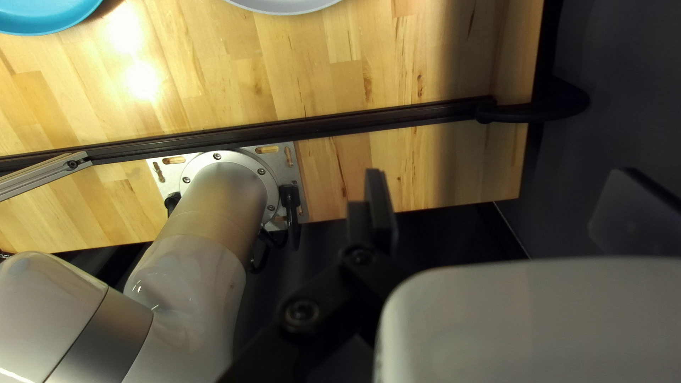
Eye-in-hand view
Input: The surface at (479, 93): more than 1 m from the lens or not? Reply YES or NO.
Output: NO.
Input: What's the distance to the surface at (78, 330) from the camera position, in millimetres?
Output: Around 219 mm.
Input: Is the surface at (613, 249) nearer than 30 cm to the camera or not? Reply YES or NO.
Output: YES.
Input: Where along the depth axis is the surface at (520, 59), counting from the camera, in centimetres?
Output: Around 41.2 cm.
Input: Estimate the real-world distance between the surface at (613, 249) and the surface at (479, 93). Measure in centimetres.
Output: Around 32.8 cm.
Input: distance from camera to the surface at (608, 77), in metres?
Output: Around 0.431 m.
